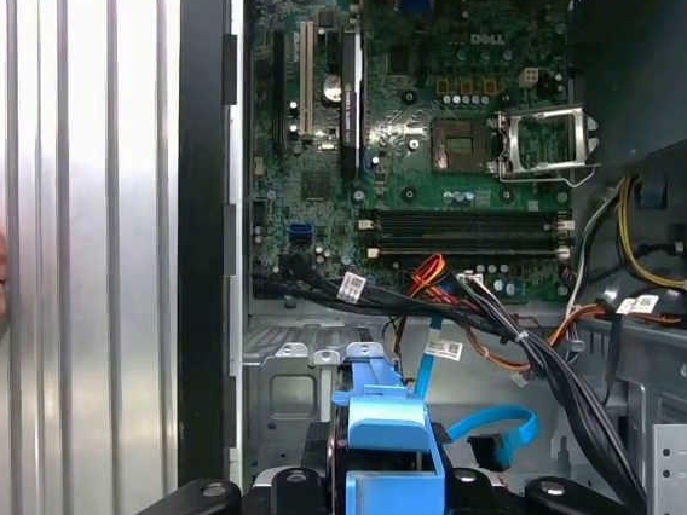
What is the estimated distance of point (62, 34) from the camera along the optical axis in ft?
1.269

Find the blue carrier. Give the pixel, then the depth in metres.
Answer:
[385,429], 0.115 metres

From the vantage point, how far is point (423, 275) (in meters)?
0.305

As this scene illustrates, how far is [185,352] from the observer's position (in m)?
0.206

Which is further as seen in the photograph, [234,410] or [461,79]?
[461,79]

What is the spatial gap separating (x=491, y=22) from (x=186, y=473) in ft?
1.216

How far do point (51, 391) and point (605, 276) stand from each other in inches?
17.67

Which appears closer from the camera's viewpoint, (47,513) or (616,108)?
(616,108)

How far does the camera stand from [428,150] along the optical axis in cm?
36.9

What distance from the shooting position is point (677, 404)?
252 mm

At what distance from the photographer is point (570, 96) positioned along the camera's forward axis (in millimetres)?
373

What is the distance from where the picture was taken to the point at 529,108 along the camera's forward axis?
14.48 inches

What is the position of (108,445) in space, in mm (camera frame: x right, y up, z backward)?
(-188, -150, -378)

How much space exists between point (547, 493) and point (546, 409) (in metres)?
0.308

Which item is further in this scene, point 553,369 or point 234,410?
point 553,369

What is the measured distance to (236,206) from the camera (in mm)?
213

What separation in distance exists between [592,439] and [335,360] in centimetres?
15.4

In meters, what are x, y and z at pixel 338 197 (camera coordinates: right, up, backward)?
(-0.004, 0.046, -0.367)
